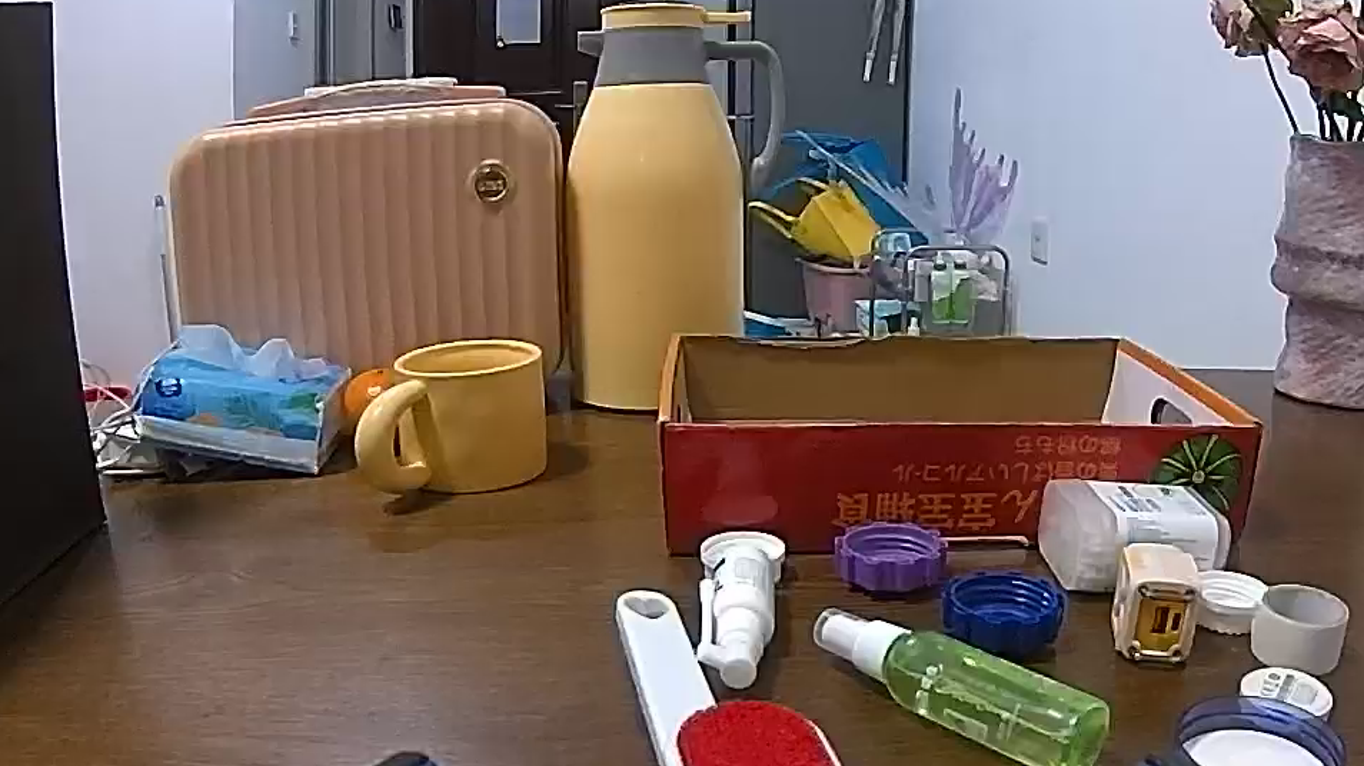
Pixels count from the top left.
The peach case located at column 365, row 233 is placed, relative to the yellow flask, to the left in this shot.
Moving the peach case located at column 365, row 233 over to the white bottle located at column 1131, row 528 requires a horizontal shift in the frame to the right.
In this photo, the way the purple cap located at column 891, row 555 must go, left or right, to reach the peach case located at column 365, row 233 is left.
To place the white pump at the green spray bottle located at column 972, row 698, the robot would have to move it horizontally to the right in the image.
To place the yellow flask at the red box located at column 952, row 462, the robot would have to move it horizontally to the right in the image.
